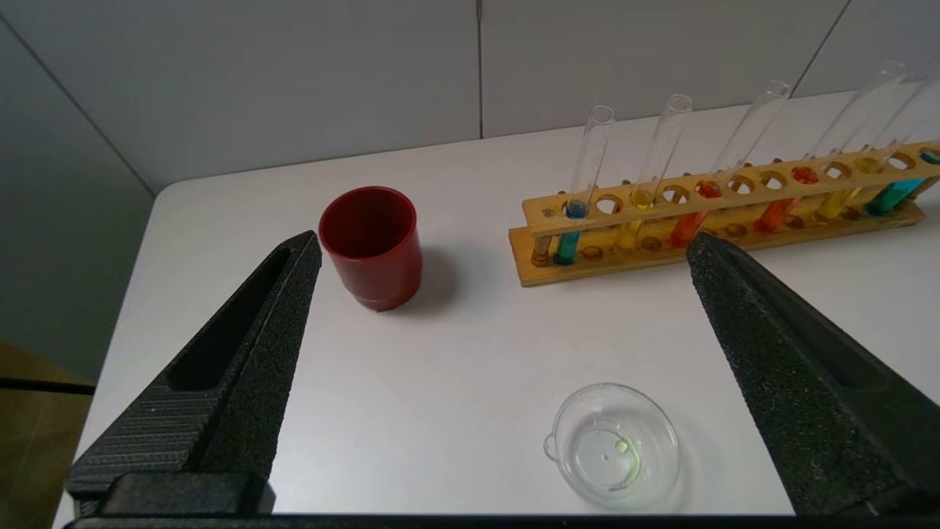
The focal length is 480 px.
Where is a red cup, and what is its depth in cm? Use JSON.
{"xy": [370, 217], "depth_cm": 44.0}
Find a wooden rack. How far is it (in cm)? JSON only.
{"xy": [742, 203], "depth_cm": 40.0}
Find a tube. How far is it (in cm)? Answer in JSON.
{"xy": [602, 116], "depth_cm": 33.1}
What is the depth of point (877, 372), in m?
0.076
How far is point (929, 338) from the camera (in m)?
0.410
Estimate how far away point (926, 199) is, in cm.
49.9
